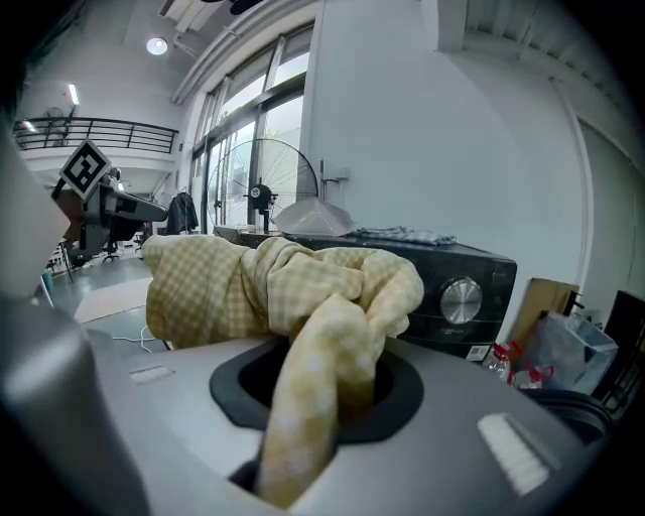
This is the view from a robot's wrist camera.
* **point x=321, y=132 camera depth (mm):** 973
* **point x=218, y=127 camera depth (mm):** 2028
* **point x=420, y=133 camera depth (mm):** 681
